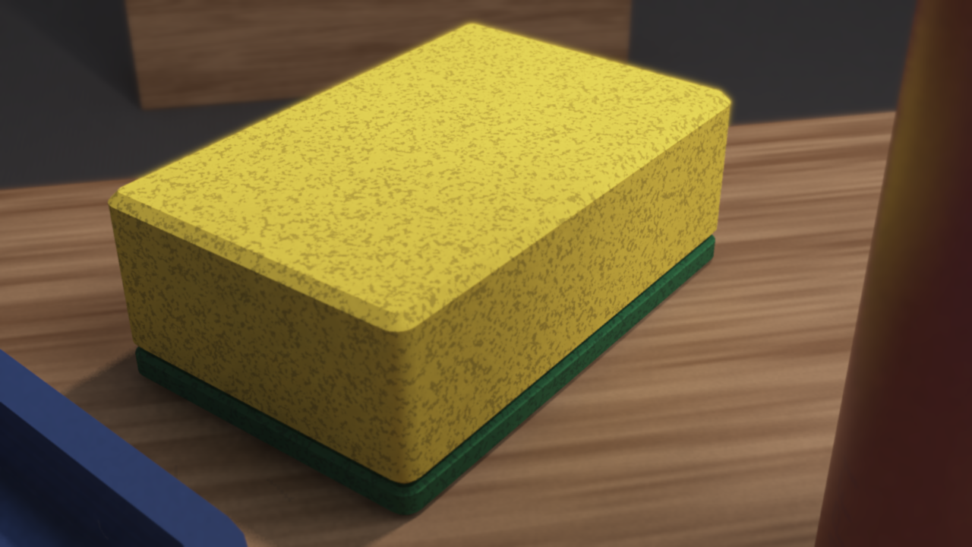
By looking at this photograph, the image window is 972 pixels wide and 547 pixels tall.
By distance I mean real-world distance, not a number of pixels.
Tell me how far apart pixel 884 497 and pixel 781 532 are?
0.188 feet

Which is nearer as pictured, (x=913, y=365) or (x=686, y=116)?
(x=913, y=365)

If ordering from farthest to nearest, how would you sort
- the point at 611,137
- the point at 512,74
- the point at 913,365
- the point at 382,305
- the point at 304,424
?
the point at 512,74 > the point at 611,137 > the point at 304,424 > the point at 382,305 > the point at 913,365

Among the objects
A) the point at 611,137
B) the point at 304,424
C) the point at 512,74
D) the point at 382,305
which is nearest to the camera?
the point at 382,305

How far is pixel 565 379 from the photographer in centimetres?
23.7

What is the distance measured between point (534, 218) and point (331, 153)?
4.5 centimetres

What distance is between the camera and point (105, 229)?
11.41 inches

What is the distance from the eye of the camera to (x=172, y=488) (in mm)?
184

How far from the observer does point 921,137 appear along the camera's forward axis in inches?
5.25

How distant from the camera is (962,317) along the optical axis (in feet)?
0.43

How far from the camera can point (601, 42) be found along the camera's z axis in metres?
2.08

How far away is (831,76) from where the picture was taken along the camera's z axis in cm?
211.3

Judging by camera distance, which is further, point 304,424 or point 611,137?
point 611,137

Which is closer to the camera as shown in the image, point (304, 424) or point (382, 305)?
point (382, 305)

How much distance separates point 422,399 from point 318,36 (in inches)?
72.74

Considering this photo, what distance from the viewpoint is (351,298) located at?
0.634 feet

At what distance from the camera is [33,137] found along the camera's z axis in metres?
1.91

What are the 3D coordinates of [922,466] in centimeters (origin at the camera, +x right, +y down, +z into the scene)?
(4.9, 2.2, 14.2)

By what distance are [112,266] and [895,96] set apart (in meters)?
1.94

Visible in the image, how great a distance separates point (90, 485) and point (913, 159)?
0.13 meters

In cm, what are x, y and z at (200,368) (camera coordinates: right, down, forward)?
(-5.1, 1.7, 22.6)

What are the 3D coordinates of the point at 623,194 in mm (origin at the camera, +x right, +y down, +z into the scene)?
(25, -15, 232)

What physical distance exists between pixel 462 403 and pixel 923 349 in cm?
8.8
